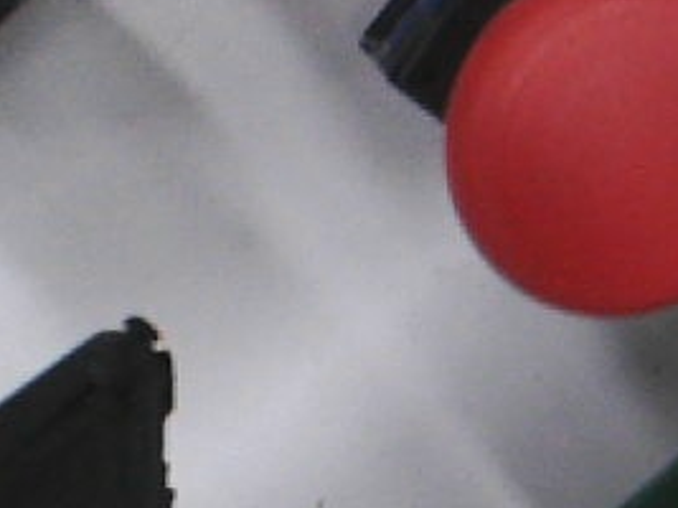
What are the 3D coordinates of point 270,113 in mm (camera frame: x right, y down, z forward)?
(-11, -22, 198)

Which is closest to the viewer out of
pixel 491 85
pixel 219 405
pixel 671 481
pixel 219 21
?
pixel 491 85

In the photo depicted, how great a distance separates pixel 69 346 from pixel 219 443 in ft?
0.095

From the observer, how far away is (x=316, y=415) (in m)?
0.215

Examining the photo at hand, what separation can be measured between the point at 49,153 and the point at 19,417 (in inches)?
4.03

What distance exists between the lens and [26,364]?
0.208 m

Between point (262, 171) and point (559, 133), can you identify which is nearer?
point (559, 133)

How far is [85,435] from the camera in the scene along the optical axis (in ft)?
0.333

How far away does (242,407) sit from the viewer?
21.4cm

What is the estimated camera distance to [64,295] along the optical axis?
0.205 meters

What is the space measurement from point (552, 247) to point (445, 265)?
3.20 inches

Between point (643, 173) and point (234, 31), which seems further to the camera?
point (234, 31)

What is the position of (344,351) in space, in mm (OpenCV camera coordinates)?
(1, 16, 212)

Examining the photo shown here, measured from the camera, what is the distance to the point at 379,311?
0.690 feet

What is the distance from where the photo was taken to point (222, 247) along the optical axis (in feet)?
0.670

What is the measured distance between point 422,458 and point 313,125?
0.062 metres

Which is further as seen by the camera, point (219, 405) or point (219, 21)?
point (219, 405)

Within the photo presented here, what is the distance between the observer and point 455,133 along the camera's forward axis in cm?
12.6

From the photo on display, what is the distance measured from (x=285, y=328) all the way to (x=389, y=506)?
0.038m

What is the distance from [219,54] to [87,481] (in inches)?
4.13

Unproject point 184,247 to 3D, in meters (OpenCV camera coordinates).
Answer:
(-0.024, -0.001, 0.204)

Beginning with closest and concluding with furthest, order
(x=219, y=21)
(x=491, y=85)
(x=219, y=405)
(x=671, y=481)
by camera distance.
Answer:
(x=491, y=85), (x=671, y=481), (x=219, y=21), (x=219, y=405)

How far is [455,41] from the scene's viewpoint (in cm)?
15.9
